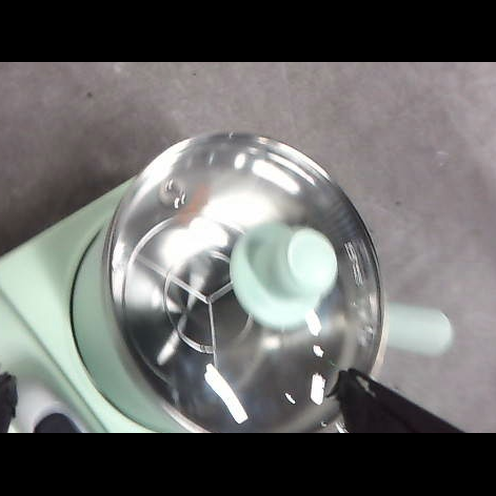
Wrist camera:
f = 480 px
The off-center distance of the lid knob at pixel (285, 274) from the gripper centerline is 0.04 m to the right.
